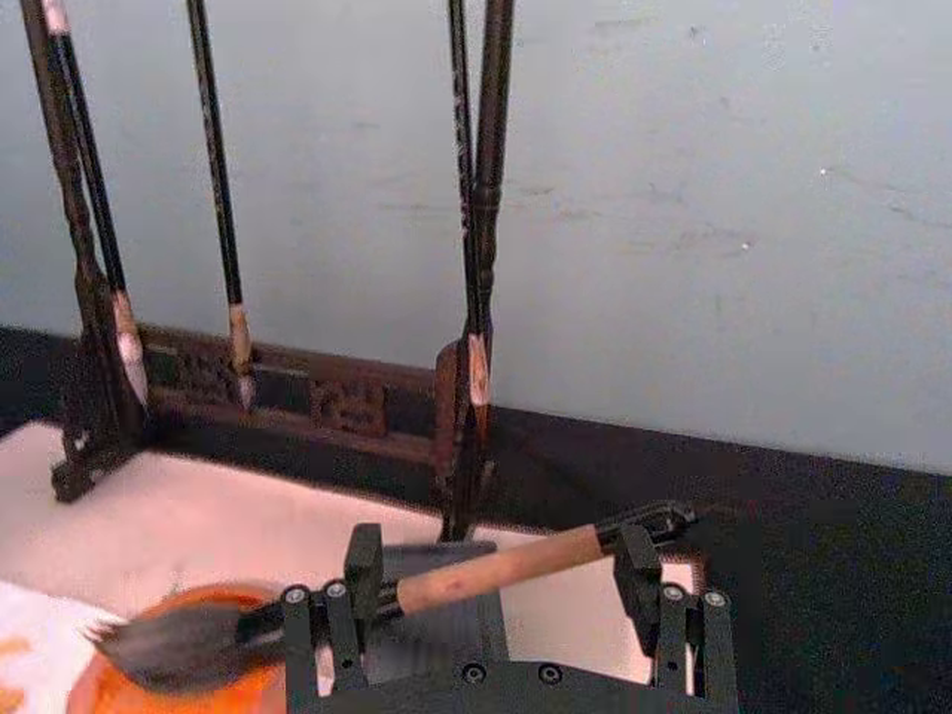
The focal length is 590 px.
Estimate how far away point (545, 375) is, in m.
0.486
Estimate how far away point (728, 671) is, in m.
0.117
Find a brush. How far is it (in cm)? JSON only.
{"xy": [197, 647], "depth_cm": 23.9}
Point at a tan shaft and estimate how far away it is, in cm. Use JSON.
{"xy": [461, 580], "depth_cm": 22.5}
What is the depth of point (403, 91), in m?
0.420
